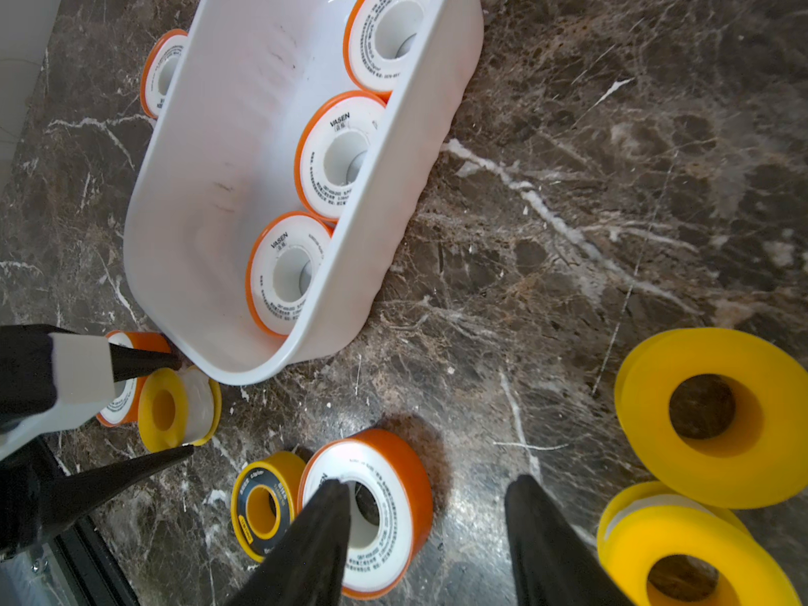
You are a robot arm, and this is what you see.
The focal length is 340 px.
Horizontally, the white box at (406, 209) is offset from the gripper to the left.
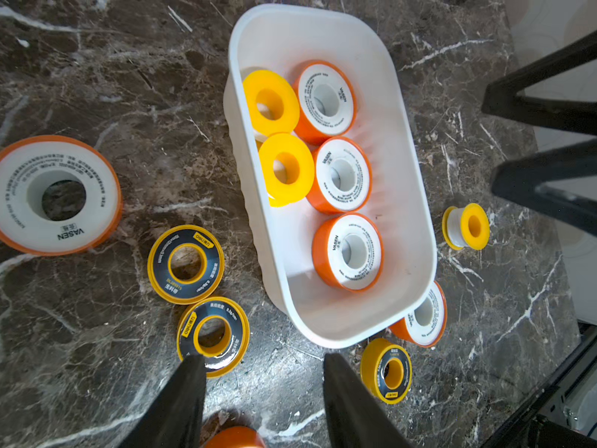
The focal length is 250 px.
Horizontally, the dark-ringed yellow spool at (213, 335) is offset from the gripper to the left.
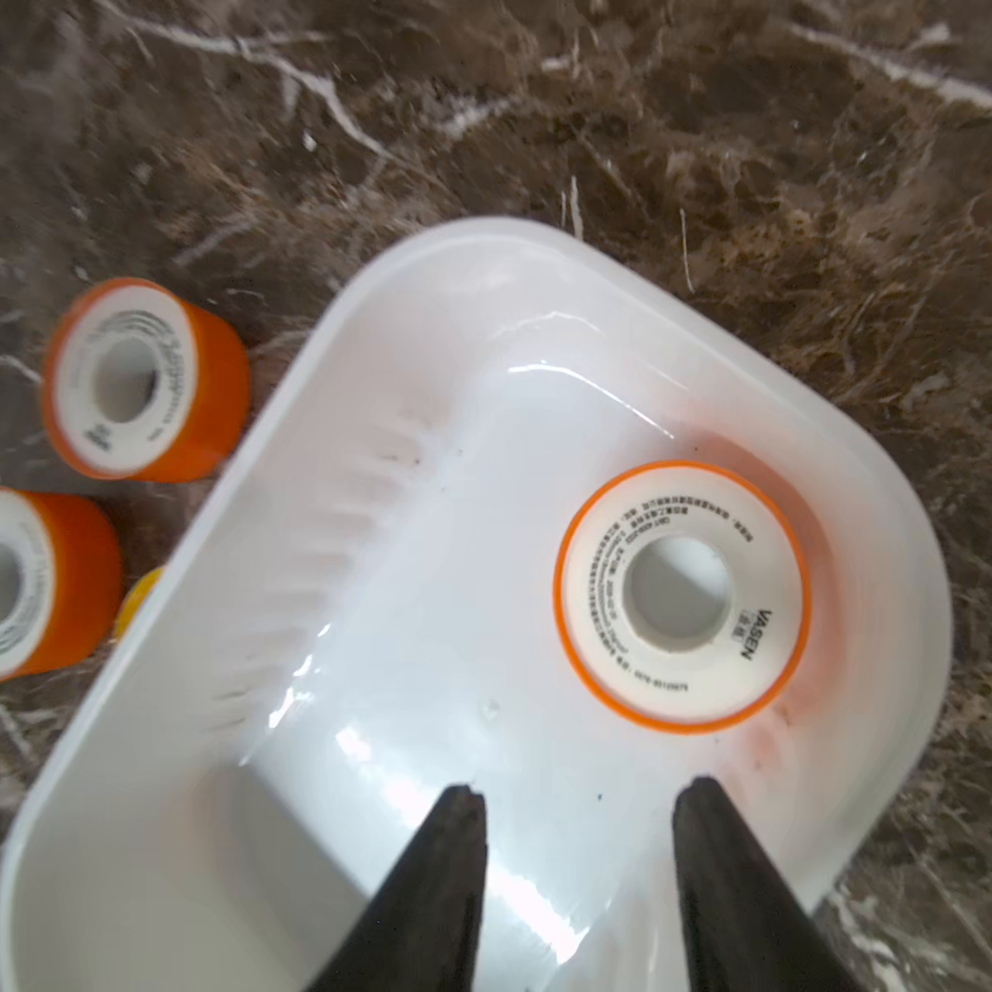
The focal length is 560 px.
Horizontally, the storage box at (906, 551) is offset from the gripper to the right.
